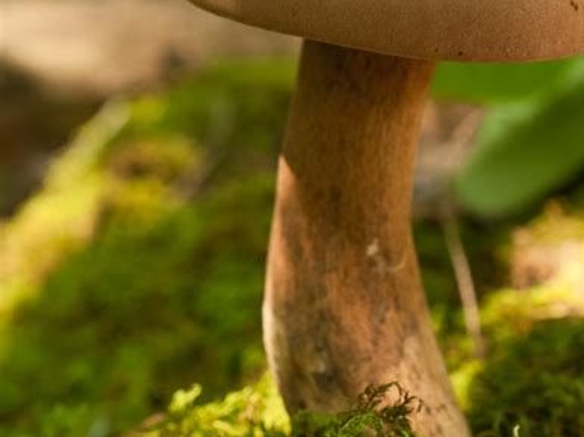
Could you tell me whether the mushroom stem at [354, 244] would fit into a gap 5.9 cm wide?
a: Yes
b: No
a
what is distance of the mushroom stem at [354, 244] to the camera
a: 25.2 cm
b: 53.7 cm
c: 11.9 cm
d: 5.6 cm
a
